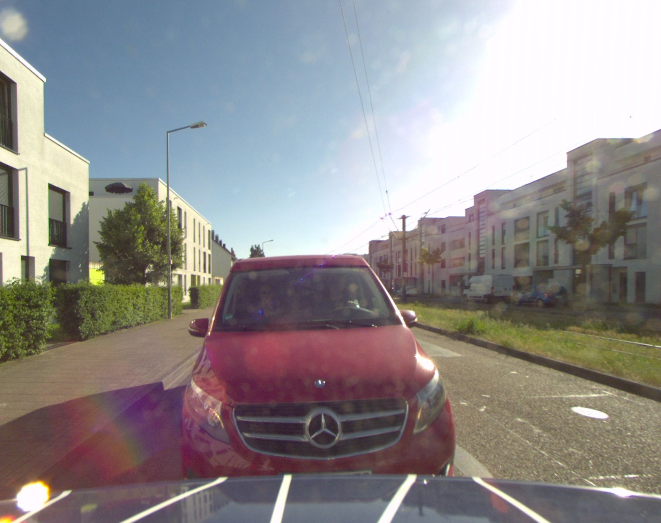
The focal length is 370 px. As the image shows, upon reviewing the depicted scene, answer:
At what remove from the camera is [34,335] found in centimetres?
680

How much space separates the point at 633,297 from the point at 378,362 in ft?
112

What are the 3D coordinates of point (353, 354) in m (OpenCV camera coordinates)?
(0.15, 0.69, 2.72)

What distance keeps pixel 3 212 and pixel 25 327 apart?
6878 mm

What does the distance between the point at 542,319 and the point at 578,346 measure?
8483mm

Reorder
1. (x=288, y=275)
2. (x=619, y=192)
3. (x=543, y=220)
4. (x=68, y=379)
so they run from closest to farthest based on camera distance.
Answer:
(x=288, y=275) < (x=68, y=379) < (x=619, y=192) < (x=543, y=220)

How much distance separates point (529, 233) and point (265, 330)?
42.6m

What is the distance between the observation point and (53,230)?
13354 mm

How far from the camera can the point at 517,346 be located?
27.5 feet

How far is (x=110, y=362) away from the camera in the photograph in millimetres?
7037

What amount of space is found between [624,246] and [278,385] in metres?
35.6

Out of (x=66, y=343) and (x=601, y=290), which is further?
(x=601, y=290)

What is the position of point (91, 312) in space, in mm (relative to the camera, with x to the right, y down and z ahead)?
(-6472, 1362, 9083)

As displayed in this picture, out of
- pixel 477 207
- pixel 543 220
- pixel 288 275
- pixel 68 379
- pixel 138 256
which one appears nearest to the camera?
pixel 288 275

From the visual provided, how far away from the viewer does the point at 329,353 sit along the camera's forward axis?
2761 millimetres

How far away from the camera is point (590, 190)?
35.7m

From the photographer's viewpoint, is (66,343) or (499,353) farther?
(66,343)

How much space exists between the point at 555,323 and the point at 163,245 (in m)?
17.1

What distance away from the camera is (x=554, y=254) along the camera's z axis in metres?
37.3

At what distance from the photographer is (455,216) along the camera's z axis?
6194cm

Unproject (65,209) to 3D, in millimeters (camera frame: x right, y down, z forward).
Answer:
(-10988, -2153, 14137)

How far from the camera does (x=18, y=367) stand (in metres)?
6.24
